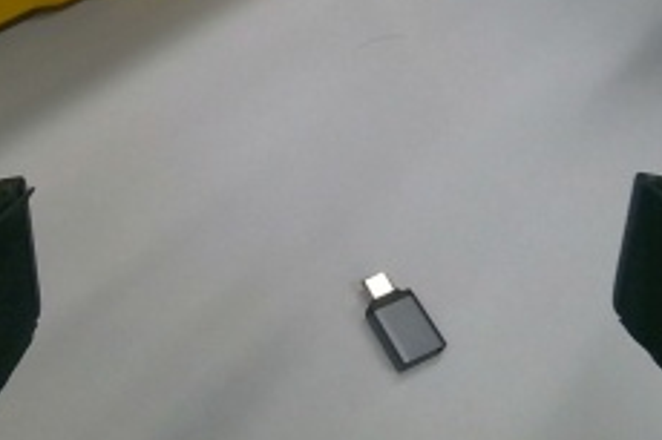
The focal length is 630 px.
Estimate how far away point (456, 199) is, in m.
0.199
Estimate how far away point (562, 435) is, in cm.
15.5
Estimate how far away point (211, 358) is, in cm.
16.3
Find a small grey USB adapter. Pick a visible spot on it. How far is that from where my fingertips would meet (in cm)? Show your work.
Where the fingertips would meet: at (317, 199), depth ~ 11.2 cm
Small grey USB adapter: at (413, 343), depth ~ 16.4 cm
Ahead = object depth - fingertip depth = 16.4 - 11.2 = 5.2 cm
Right of the fingertips ~ 3.0 cm
Down from the fingertips ~ 4.1 cm
Total distance = sqrt(ahead**2 + right**2 + down**2) = sqrt(5.2**2 + 3.0**2 + 4.1**2) = 7.3 cm
